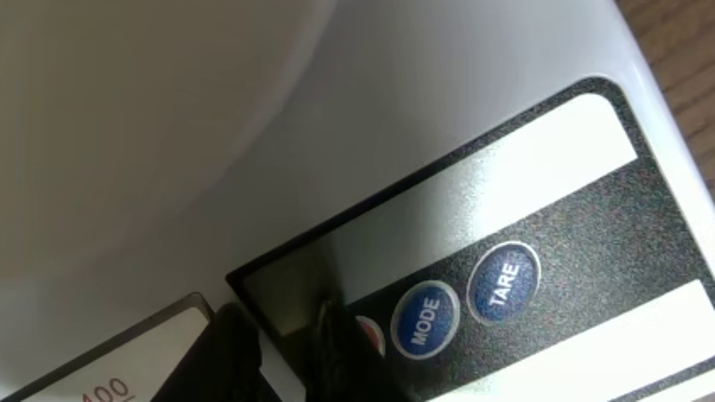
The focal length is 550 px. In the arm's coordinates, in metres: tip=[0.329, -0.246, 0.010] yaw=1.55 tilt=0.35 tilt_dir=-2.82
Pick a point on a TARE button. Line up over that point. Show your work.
TARE button: at (506, 282)
Spot straight below the gripper: (280, 340)
Error right in the picture ~ 0.037 m
Error up in the picture ~ 0.013 m
Picture right, in the arm's axes = (cos(yaw), sin(yaw)) = (cos(1.55), sin(1.55)) = (0.021, 1.000)
Picture up, in the arm's axes = (-sin(yaw), cos(yaw)) = (-1.000, 0.021)
Move = error right * picture right + error up * picture up = 0.037 * (0.021, 1.000) + 0.013 * (-1.000, 0.021) = (-0.012, 0.037) m
New position = tip + move = (0.329, -0.246) + (-0.012, 0.037) = (0.317, -0.209) m
Length of the move = sqrt((-0.012)**2 + 0.037**2) = 0.039 m
Lined up to begin with (within 0.02 m)? 0.039 >= 0.02, so no
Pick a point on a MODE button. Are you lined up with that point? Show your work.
MODE button: at (425, 320)
Spot straight below the gripper: (280, 340)
Error right in the picture ~ 0.024 m
Error up in the picture ~ 0.004 m
Picture right, in the arm's axes = (cos(yaw), sin(yaw)) = (cos(1.55), sin(1.55)) = (0.021, 1.000)
Picture up, in the arm's axes = (-sin(yaw), cos(yaw)) = (-1.000, 0.021)
Move = error right * picture right + error up * picture up = 0.024 * (0.021, 1.000) + 0.004 * (-1.000, 0.021) = (-0.003, 0.024) m
New position = tip + move = (0.329, -0.246) + (-0.003, 0.024) = (0.326, -0.222) m
Length of the move = sqrt((-0.003)**2 + 0.024**2) = 0.024 m
Lined up (within 0.02 m)? 0.024 >= 0.02, so no
